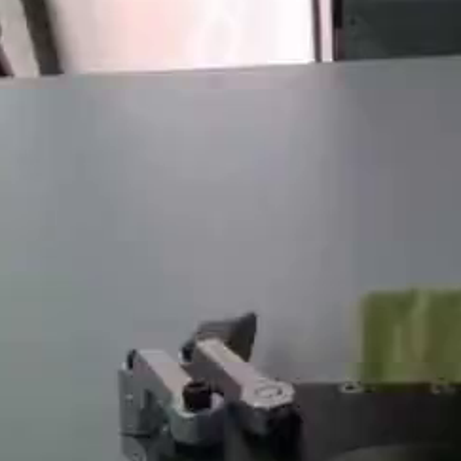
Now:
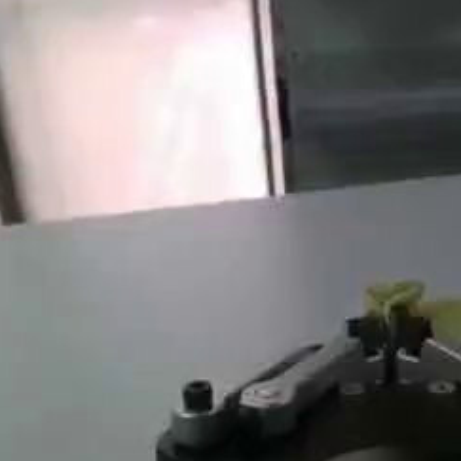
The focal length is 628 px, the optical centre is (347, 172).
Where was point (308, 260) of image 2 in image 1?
[361, 134]
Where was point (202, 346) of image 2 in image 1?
[233, 221]
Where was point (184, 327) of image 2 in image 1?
[214, 198]
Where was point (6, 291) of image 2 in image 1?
[18, 146]
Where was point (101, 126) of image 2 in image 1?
out of view
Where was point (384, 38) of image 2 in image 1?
out of view
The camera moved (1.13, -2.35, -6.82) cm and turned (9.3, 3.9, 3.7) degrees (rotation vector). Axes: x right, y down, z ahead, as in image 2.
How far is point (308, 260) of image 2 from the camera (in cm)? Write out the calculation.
In image 1: (361, 134)
Lens distortion: small
With the camera's turn undone = (361, 134) rotated by (-9.3, -3.9, -3.7) degrees = (319, 237)
Disparity in y = 237 − 260 = -23 px
Pixels from centre = 237 − 172 = 65 px
Depth = (focal length × move down − pixels from centre × move ahead) / disparity = (628 × (-2.35) − 65 × (-6.82)) / (-23) = (-1475.8 − (-443.3)) / (-23) = -1032.5 / (-23) = 44.9 cm
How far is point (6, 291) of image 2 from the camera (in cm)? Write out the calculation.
In image 1: (18, 146)
Lens distortion: small
With the camera's turn undone = (18, 146) rotated by (-9.3, -3.9, -3.7) degrees = (-40, 273)
Disparity in x = -40 − 6 = -46 px
Pixels from centre = -40 − 347 = -387 px
Depth = (focal length × move right − pixels from centre × move ahead) / disparity = (628 × 1.13 − (-387) × (-6.82)) / (-46) = (709.64 − 2639.34) / (-46) = -1929.7 / (-46) = 42.0 cm
